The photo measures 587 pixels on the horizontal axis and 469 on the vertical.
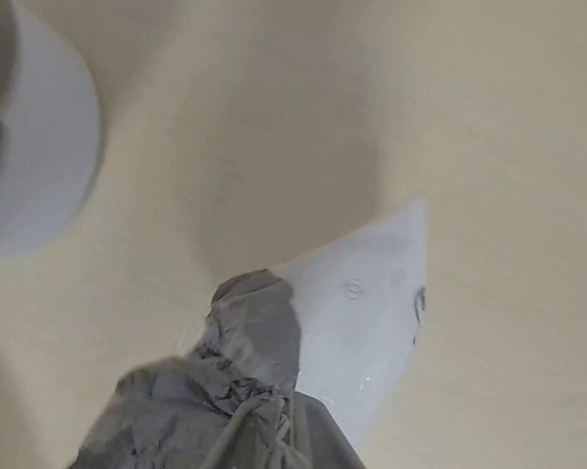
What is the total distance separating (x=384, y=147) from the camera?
0.739 ft

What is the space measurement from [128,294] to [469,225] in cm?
24.0

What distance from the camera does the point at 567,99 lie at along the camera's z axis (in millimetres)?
215

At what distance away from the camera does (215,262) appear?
0.780ft

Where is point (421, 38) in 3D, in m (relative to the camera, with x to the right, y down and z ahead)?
(0.087, -0.130, 0.217)

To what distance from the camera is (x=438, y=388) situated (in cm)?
23.9

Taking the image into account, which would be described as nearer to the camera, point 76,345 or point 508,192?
point 508,192

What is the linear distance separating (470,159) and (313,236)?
0.381ft

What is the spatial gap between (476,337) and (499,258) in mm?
57

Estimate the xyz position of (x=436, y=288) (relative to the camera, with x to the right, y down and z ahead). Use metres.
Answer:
(0.095, 0.036, 0.232)

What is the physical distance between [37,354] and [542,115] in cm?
43.0

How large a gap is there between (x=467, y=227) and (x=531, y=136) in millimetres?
79

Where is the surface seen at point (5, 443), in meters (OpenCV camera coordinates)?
(-0.280, 0.212, 0.267)

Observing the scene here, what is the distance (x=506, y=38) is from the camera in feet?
0.699

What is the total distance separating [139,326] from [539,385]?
302 mm

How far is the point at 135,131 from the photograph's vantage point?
0.232 m

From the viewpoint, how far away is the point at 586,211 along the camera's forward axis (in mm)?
222

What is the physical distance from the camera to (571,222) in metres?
0.224

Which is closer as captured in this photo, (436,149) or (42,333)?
(436,149)

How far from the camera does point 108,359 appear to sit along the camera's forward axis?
0.249 m

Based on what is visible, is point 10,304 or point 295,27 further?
point 10,304
